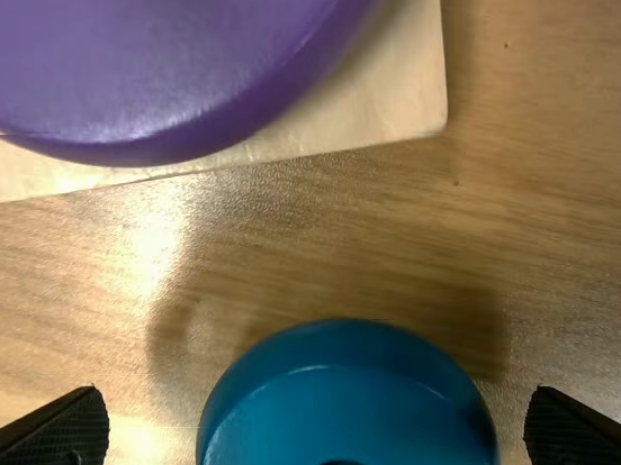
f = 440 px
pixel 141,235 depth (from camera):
10.1 centimetres.
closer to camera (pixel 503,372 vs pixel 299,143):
Pixel 299,143.
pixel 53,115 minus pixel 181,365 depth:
-5.3 centimetres.
